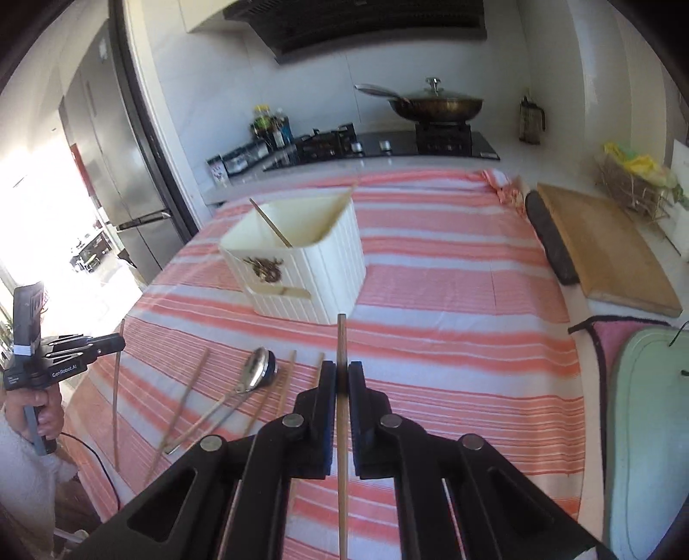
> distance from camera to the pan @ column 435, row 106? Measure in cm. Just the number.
57.1
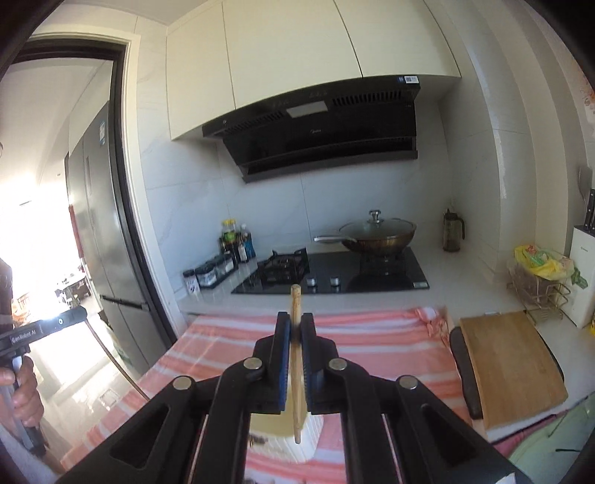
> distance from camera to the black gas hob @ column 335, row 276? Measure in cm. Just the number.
88.9
